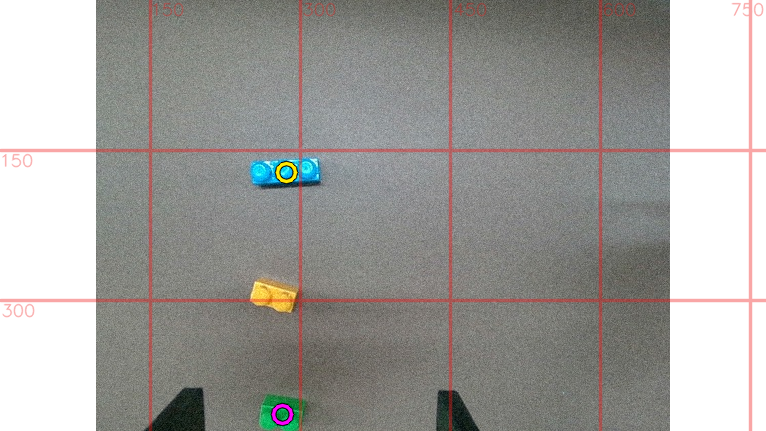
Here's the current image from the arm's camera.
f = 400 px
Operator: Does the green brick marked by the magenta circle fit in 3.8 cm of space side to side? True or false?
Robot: false
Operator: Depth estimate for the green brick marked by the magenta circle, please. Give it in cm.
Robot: 58.4 cm
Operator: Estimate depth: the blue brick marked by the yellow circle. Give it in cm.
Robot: 54.0 cm
